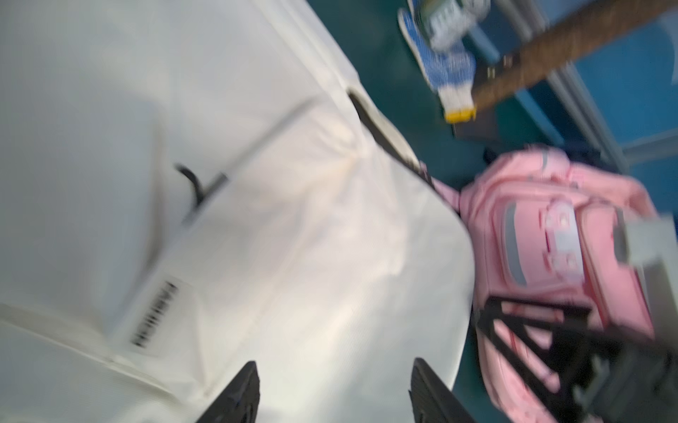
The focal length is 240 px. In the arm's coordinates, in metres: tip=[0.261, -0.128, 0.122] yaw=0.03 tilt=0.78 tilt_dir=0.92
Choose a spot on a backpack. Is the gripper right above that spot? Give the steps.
Backpack: at (542, 209)
Where the gripper would land: (265, 307)
Error right in the image ≈ 0.370 m
Error up in the image ≈ 0.092 m
Image right, in the arm's axes = (cos(yaw), sin(yaw)) = (cos(0.03), sin(0.03)) = (1.000, 0.030)
Image up, in the arm's axes = (-sin(yaw), cos(yaw)) = (-0.030, 1.000)
Move = error right × image right + error up × image up = 0.370 × (1.000, 0.030) + 0.092 × (-0.030, 1.000) = (0.367, 0.103) m
Target = tip + move = (0.261, -0.128) + (0.367, 0.103) = (0.628, -0.025) m
Length of the move = √(0.367² + 0.103²) = 0.381 m
Lined up (within 0.02 m)? 0.381 ≥ 0.02, so no
